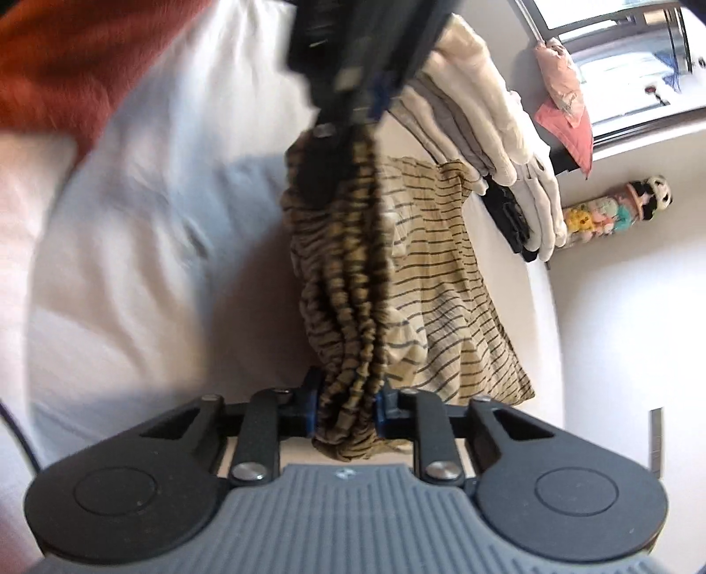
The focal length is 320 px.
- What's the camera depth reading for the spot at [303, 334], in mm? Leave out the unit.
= 203
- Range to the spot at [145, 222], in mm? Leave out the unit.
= 147
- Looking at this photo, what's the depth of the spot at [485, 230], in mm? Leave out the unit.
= 571
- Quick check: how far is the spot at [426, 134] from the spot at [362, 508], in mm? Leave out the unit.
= 489
